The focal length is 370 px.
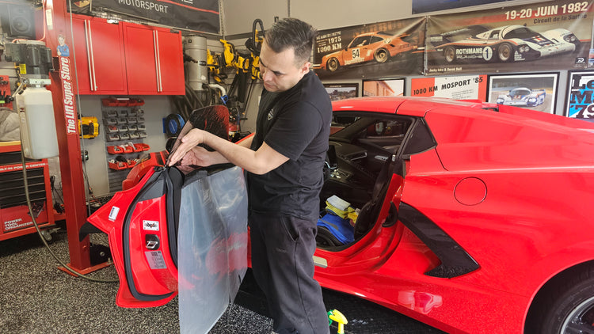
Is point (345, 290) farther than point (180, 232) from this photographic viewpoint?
Yes

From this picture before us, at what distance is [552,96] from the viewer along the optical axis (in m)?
3.95

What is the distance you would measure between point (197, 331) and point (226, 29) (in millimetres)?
6159

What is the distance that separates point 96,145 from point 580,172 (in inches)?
205

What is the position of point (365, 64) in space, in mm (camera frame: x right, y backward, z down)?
(959, -5121, -1435)

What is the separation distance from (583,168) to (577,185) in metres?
0.08

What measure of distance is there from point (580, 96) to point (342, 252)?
3459 millimetres

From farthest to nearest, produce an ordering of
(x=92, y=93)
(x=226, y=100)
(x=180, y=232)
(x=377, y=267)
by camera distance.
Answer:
(x=226, y=100) > (x=92, y=93) > (x=377, y=267) > (x=180, y=232)

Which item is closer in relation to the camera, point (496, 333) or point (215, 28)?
point (496, 333)

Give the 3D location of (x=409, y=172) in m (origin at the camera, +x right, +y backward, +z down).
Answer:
(0.51, -1.65, 0.03)

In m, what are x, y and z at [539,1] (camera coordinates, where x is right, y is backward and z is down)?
(2.55, -3.84, -1.74)

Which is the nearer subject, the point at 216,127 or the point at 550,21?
the point at 216,127

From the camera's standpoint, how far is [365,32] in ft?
16.6

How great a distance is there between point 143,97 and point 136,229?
14.3 ft

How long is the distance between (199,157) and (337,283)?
98 centimetres

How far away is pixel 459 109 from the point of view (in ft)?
5.82

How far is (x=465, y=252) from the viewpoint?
1.53 meters

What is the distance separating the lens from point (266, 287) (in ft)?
5.35

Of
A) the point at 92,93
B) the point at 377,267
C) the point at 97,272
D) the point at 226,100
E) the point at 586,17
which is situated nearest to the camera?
the point at 377,267

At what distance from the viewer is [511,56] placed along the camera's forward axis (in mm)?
4062

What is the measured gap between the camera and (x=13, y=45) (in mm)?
2344

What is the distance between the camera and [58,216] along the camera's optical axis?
3.53m

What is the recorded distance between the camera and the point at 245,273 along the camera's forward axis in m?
2.30
